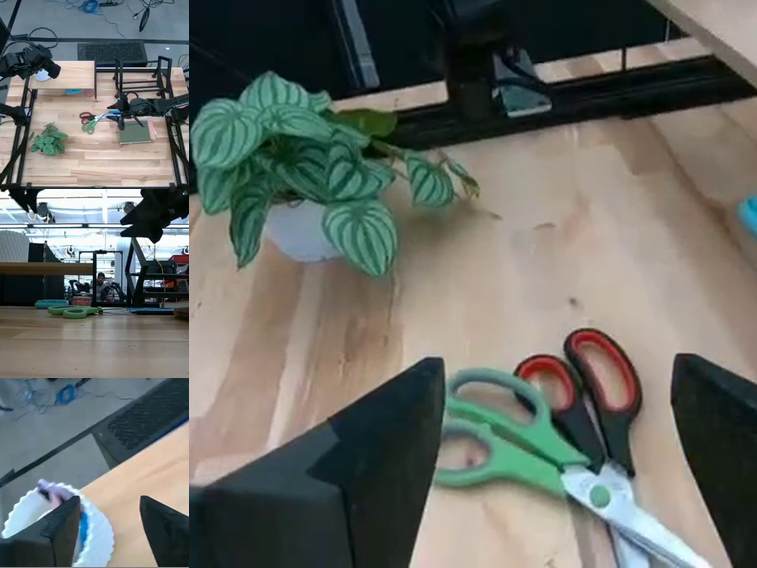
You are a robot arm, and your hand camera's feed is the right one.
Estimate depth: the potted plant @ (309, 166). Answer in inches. 15.0
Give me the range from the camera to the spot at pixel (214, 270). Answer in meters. 0.481
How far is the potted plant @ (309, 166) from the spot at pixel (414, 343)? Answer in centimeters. 14.9
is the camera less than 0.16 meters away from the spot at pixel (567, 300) No
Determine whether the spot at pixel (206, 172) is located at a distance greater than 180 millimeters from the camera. Yes
